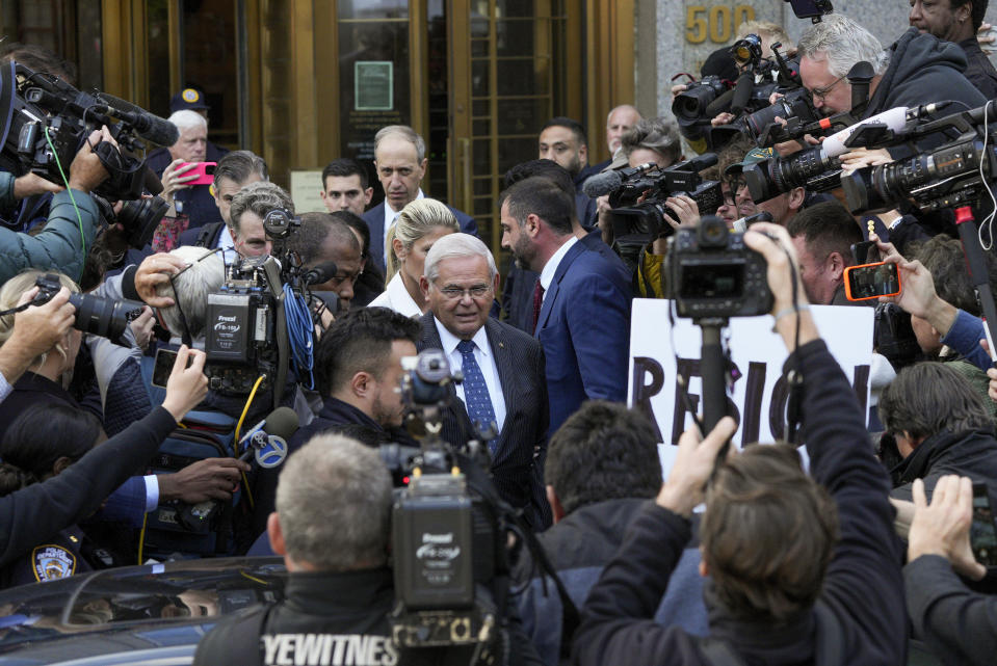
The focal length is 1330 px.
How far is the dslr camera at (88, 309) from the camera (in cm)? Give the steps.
Endpoints: (35, 283), (138, 317)
Physical size ≈ 31.8 cm
Size in pixels = √((138 - 35)² + (317 - 283)²) = 108 px
Distance = focal length · physical size / size in pixels = 1330 · 31.8 / 108 = 391.6 cm
